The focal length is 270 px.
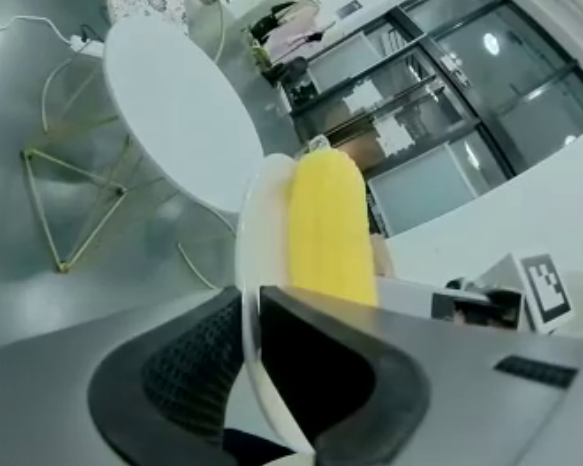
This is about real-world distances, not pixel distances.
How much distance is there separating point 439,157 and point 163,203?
3813mm

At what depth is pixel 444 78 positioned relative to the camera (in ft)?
11.81

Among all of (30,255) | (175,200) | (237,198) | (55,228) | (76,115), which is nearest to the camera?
(237,198)

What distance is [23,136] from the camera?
0.60 m

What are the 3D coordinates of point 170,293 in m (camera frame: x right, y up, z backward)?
(-0.499, -0.278, -1.088)

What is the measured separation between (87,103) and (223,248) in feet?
3.44

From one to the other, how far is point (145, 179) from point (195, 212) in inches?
13.77

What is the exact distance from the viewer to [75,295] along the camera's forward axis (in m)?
0.70

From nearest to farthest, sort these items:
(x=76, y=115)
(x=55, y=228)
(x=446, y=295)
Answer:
(x=446, y=295) → (x=55, y=228) → (x=76, y=115)

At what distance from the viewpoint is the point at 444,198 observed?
3.58 metres

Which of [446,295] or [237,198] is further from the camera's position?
[237,198]

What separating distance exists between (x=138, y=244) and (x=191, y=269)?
0.31 meters

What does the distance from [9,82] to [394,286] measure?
4.102 feet

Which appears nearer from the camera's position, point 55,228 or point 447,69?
point 55,228

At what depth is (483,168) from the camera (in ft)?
11.23

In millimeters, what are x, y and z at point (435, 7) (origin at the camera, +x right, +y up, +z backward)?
(2932, 3940, -3658)

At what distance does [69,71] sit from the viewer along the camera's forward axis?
0.79m

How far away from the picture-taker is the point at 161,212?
1164 mm

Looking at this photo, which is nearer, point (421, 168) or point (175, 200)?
point (175, 200)

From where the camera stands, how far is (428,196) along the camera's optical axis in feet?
12.06

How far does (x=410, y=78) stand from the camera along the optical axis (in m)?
3.82

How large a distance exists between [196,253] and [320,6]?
520.6 centimetres

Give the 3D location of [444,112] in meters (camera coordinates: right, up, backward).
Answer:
(2.409, 1.703, -3.623)
